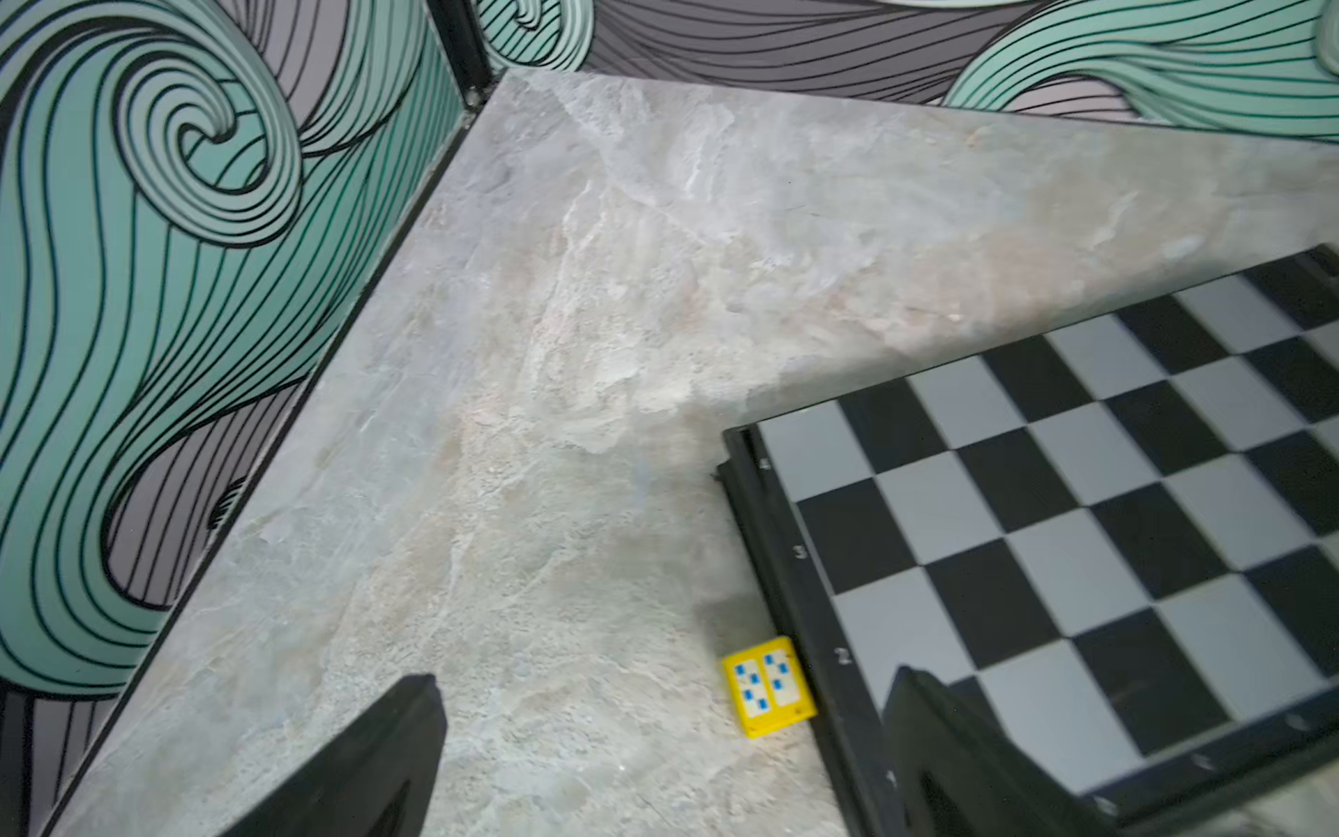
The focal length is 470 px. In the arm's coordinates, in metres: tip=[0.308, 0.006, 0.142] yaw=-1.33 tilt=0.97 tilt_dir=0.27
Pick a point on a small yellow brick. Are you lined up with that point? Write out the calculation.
Small yellow brick: at (767, 685)
Going straight down, the gripper lands at: (674, 695)
Error right in the image ≈ 0.038 m
Error up in the image ≈ 0.003 m
Image right, in the arm's axes = (cos(yaw), sin(yaw)) = (cos(-1.33), sin(-1.33)) = (0.238, -0.971)
Image up, in the arm's axes = (-sin(yaw), cos(yaw)) = (0.971, 0.238)
Move = error right · image right + error up · image up = 0.038 · (0.238, -0.971) + 0.003 · (0.971, 0.238) = (0.012, -0.036) m
Target = tip + move = (0.308, 0.006) + (0.012, -0.036) = (0.320, -0.030) m
Length of the move = √(0.012² + (-0.036)²) = 0.038 m
Lined up (within 0.02 m)? 0.038 ≥ 0.02, so no
